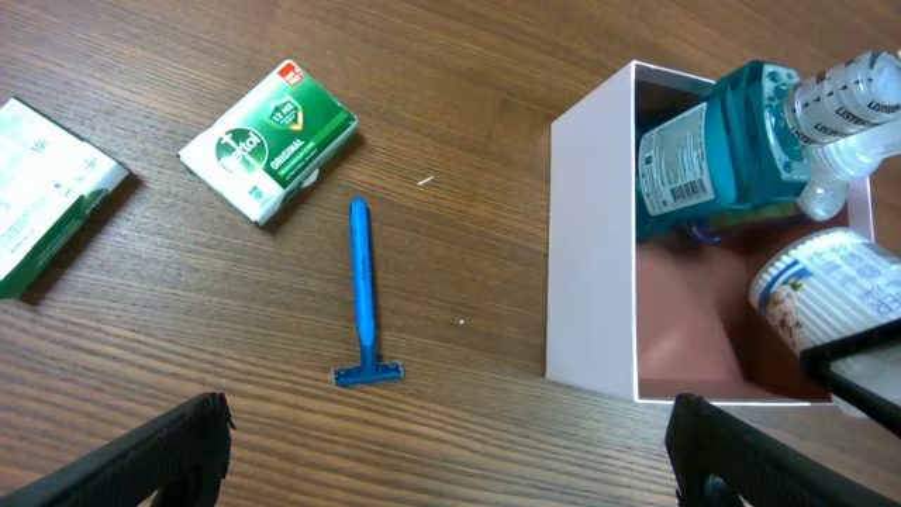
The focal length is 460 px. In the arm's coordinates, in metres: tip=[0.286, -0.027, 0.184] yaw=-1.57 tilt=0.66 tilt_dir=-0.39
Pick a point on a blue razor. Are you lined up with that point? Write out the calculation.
Blue razor: pixel (373, 372)
Where the gripper would land if lowered vertically: (357, 353)
Error right in the picture ≈ 0.010 m
Error up in the picture ≈ -0.011 m
Picture right, in the arm's axes = (cos(yaw), sin(yaw)) = (cos(-1.57), sin(-1.57)) = (0.001, -1.000)
Picture up, in the arm's axes = (-sin(yaw), cos(yaw)) = (1.000, 0.001)
Move = error right × picture right + error up × picture up = 0.010 × (0.001, -1.000) + (-0.011) × (1.000, 0.001) = (-0.011, -0.010) m
New position = tip + move = (0.286, -0.027) + (-0.011, -0.010) = (0.275, -0.037) m
Length of the move = √((-0.011)² + (-0.010)²) = 0.015 m
Lined up (within 0.02 m)? 0.015 < 0.02, so yes
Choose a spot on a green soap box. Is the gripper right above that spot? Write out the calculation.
Green soap box: pixel (258, 155)
Where the gripper would land if lowered vertically: (357, 353)
Error right in the picture ≈ -0.061 m
Error up in the picture ≈ 0.111 m
Picture right, in the arm's axes = (cos(yaw), sin(yaw)) = (cos(-1.57), sin(-1.57)) = (0.001, -1.000)
Picture up, in the arm's axes = (-sin(yaw), cos(yaw)) = (1.000, 0.001)
Move = error right × picture right + error up × picture up = -0.061 × (0.001, -1.000) + 0.111 × (1.000, 0.001) = (0.111, 0.061) m
New position = tip + move = (0.286, -0.027) + (0.111, 0.061) = (0.397, 0.034) m
Length of the move = √(0.111² + 0.061²) = 0.127 m
Lined up (within 0.02 m)? 0.127 ≥ 0.02, so no
